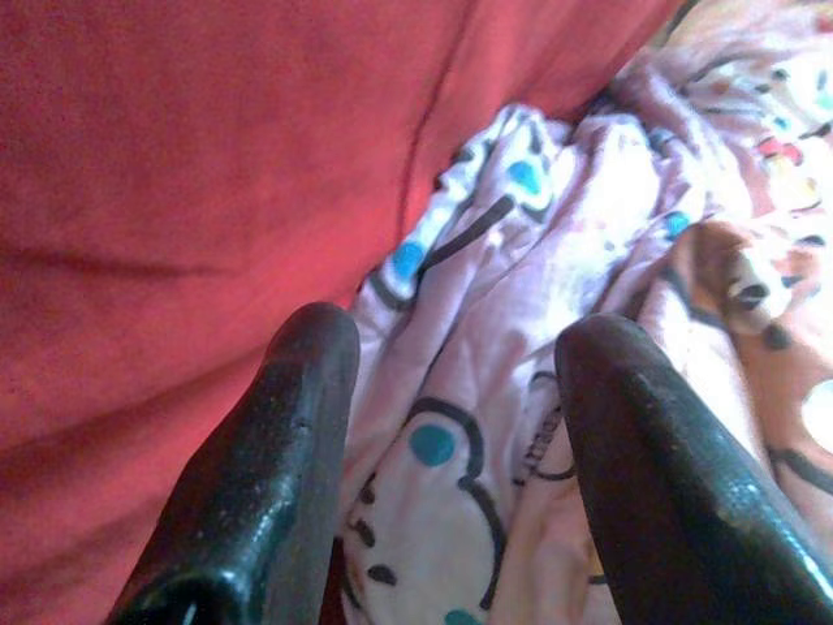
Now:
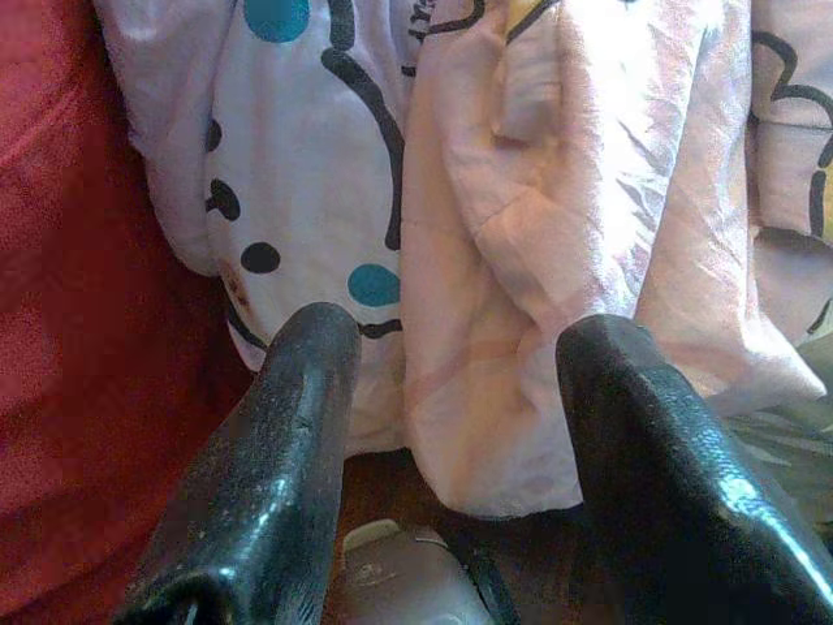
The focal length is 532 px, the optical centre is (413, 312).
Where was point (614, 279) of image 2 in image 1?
out of view
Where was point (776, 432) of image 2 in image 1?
out of view
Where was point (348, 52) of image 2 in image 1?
[477, 478]
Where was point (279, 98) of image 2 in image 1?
[421, 495]
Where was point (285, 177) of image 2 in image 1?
[414, 540]
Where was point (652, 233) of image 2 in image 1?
out of view
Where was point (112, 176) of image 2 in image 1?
hidden
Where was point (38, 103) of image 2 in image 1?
hidden
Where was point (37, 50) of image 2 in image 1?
hidden
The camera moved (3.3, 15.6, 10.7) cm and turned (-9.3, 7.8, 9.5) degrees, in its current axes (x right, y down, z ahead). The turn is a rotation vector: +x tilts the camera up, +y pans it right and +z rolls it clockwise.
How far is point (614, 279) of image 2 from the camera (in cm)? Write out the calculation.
Match in image 1: out of view, so can't triangulate
Depth by eye ~ 17.7 cm
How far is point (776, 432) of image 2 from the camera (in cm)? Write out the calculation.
Match in image 1: out of view, so can't triangulate
Depth by eye ~ 28.0 cm
